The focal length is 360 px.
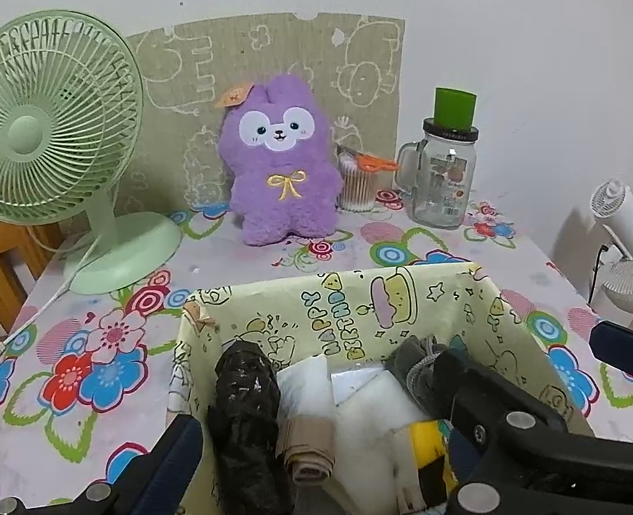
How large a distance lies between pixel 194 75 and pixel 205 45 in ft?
0.149

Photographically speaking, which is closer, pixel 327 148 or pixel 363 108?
pixel 327 148

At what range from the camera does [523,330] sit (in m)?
0.179

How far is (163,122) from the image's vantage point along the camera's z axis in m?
0.457

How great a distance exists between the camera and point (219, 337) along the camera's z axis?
0.724 feet

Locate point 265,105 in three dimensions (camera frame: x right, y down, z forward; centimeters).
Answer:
(-6.4, -19.4, 42.2)

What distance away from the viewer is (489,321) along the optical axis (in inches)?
8.16

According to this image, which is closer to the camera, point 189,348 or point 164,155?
point 189,348

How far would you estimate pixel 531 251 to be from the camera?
1.418ft

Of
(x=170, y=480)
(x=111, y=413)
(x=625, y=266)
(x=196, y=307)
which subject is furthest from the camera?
(x=625, y=266)

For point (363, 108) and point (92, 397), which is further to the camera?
point (363, 108)

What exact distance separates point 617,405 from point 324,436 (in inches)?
11.33

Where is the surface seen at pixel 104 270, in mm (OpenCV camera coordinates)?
(-250, 6, 372)

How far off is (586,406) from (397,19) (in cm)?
52.9

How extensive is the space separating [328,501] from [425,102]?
538 mm

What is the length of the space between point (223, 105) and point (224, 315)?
321 mm

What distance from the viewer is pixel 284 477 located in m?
0.155

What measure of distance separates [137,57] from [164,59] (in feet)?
0.133

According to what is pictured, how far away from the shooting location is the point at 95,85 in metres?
0.237

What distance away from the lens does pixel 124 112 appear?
273mm

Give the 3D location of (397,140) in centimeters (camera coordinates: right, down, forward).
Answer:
(12.4, -18.9, 53.7)

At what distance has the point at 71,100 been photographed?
229 millimetres

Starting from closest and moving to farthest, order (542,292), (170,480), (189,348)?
(170,480)
(189,348)
(542,292)
